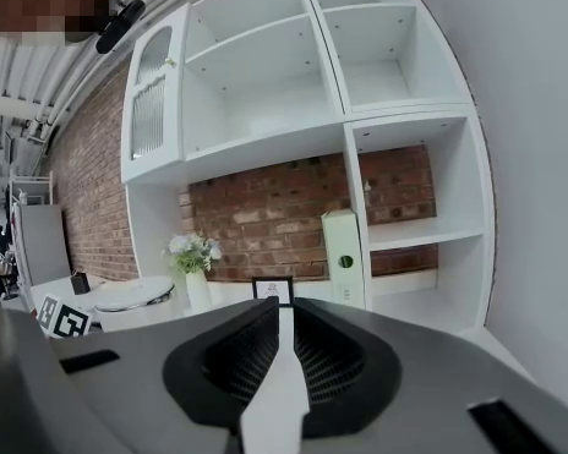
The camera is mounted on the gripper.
* **the spot at x=272, y=81 distance from lens (cm):** 56.8
* **the spot at x=436, y=291 observed depth (cm):** 50.0
* **the spot at x=317, y=242 camera depth (cm):** 69.6
* **the spot at x=269, y=204 observed depth (cm):** 72.5
